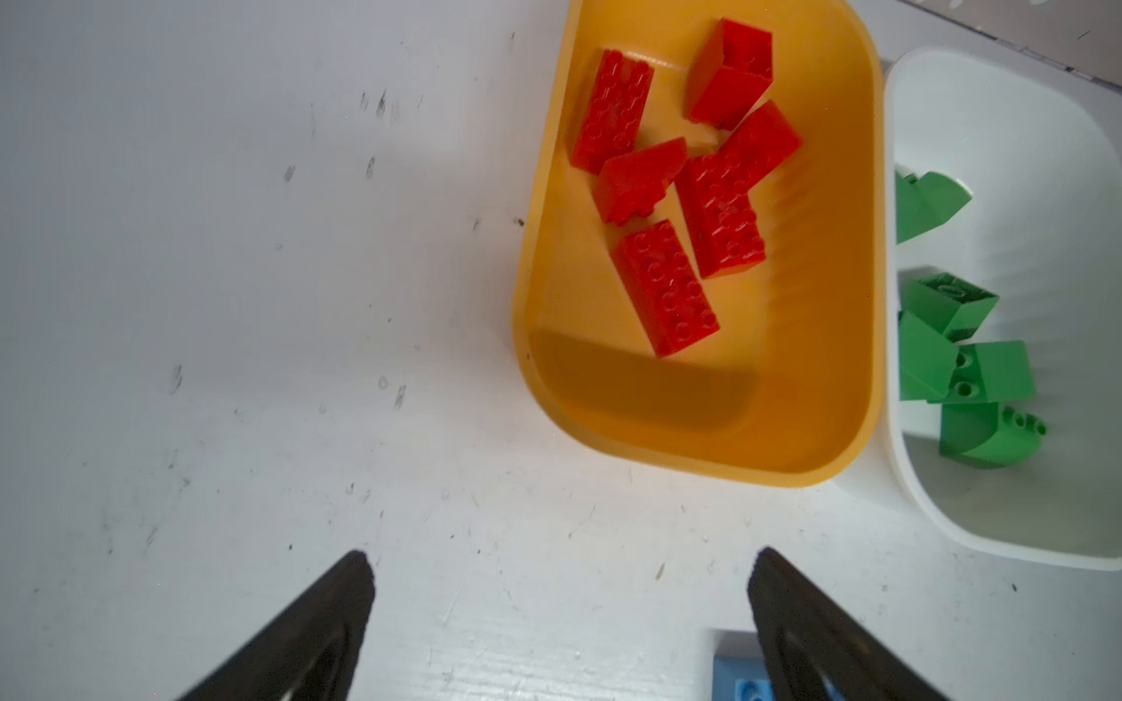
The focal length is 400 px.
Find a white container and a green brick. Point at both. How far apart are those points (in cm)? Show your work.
White container: at (979, 125), depth: about 24.9 cm
Green brick: at (991, 436), depth: about 22.3 cm
Offset in the image plane: about 18.0 cm
Depth offset = 24.9 - 22.3 = 2.6 cm
Total distance = sqrt(offset in the image plane^2 + depth offset^2) = sqrt(18.0^2 + 2.6^2) = 18.2 cm
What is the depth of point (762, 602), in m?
0.09
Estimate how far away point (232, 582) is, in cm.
17.3
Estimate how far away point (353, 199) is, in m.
0.21
